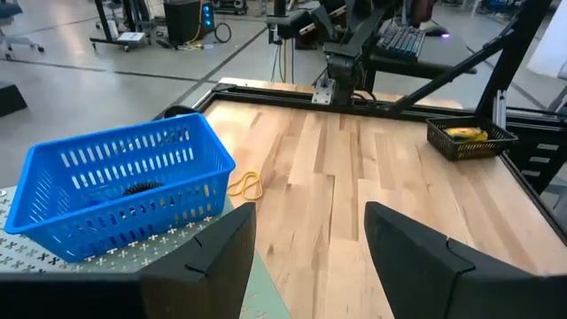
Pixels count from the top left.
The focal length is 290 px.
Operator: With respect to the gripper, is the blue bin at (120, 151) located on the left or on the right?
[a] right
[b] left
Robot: [b] left
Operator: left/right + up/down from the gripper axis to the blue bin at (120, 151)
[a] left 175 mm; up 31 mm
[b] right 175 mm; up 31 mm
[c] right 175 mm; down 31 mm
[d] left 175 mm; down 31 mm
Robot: [d] left 175 mm; down 31 mm
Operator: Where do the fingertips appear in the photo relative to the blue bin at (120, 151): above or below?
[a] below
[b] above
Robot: [a] below
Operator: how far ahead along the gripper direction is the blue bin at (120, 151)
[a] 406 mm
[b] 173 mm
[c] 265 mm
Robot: [b] 173 mm
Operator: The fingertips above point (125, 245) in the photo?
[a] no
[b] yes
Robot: [b] yes
